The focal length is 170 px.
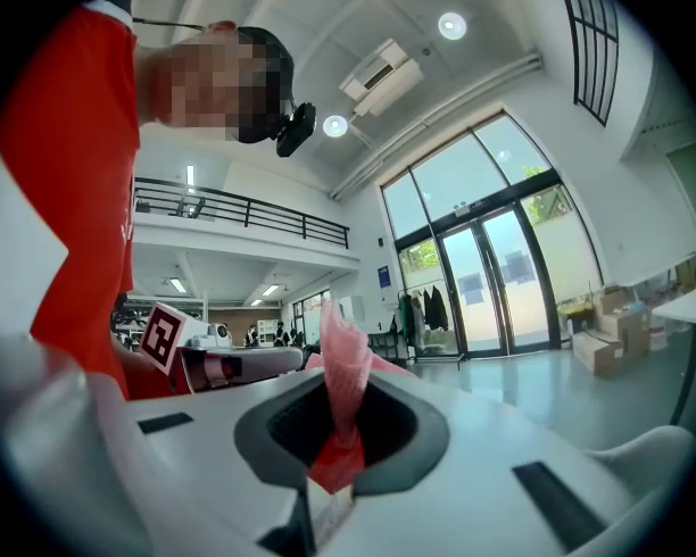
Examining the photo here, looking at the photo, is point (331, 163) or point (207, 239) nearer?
point (207, 239)

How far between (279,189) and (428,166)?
138.80 inches

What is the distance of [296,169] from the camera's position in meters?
3.996

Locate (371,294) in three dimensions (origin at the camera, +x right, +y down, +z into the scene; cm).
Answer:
(53.6, 38.0, 388.5)

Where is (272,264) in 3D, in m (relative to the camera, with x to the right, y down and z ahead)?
(-1.640, -0.310, 3.531)

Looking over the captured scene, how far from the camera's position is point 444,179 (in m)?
3.021

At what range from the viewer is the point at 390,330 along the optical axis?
3278 millimetres

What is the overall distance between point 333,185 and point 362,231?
1759 mm

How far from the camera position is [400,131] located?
297.2 centimetres

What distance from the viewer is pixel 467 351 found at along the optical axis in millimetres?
2480

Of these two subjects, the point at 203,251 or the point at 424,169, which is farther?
the point at 424,169

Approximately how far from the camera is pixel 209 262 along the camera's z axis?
2.943 m

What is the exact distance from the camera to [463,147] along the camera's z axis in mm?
2664

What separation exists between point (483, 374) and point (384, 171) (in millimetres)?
4516

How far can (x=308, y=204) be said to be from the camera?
4108 mm

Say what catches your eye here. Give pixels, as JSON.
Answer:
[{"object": "cloth", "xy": [345, 351]}]

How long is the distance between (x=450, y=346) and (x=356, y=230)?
11.347 ft

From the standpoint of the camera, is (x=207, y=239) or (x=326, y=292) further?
(x=326, y=292)
